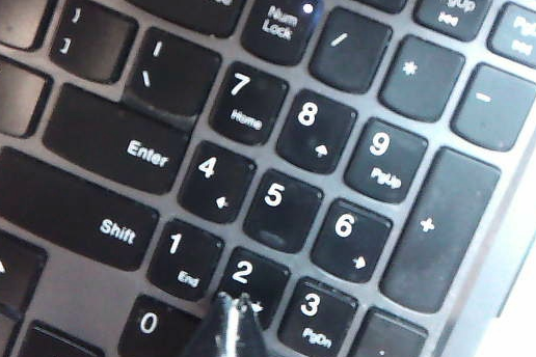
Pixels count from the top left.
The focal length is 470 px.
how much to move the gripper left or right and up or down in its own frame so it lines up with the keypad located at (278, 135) right 10 mm, up 24 mm
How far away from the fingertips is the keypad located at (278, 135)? 34 mm
